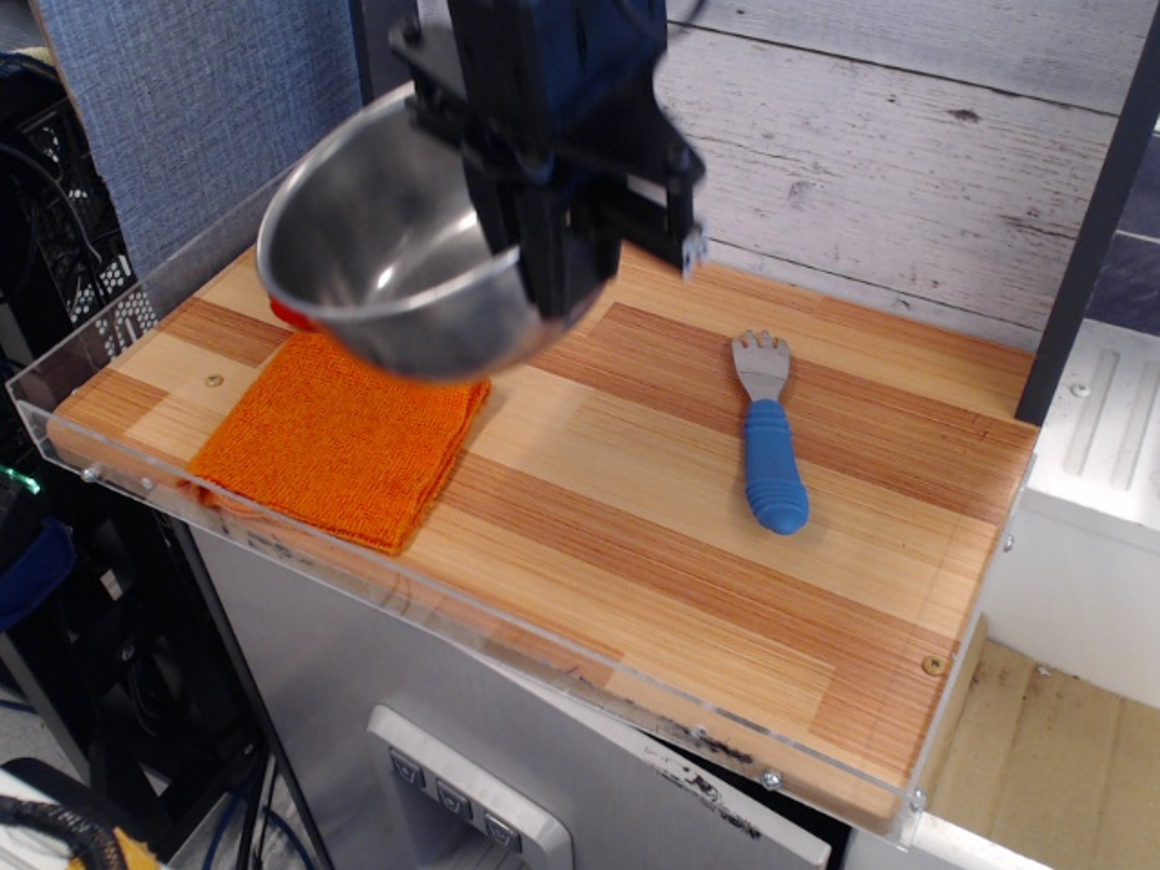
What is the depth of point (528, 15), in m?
0.235
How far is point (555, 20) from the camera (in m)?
0.241
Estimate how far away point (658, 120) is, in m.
0.259
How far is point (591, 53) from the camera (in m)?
0.256
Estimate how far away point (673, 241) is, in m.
0.261
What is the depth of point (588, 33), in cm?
25.1
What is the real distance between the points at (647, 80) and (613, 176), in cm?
2.4
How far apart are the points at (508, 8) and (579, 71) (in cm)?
2.7
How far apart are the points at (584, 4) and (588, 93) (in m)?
0.022
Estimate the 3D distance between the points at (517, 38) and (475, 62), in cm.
2.1
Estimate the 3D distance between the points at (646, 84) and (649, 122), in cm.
1.4
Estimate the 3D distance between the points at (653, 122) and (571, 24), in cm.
2.9
